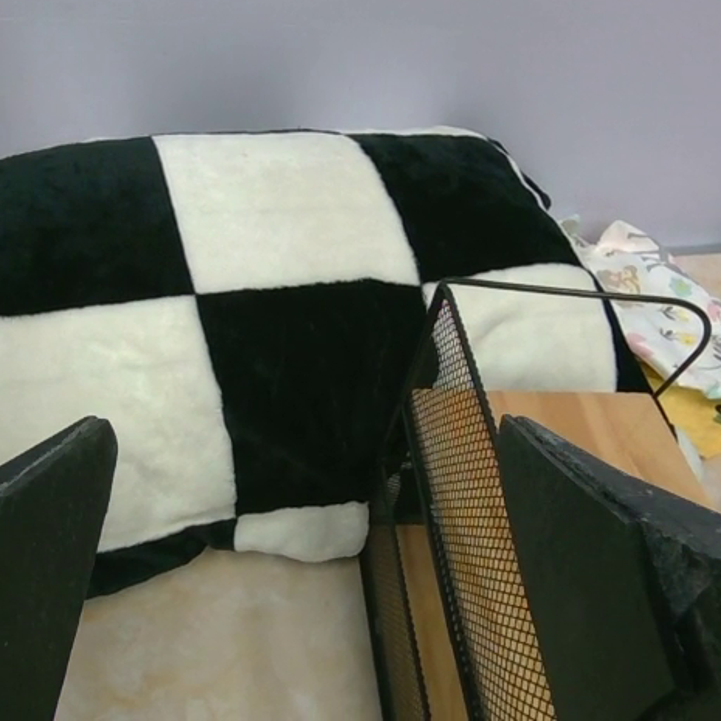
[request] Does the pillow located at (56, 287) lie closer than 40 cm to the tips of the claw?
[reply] Yes.
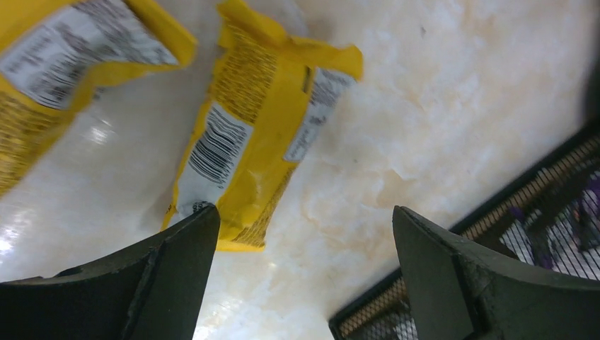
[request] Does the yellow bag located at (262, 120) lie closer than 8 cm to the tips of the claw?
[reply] Yes.
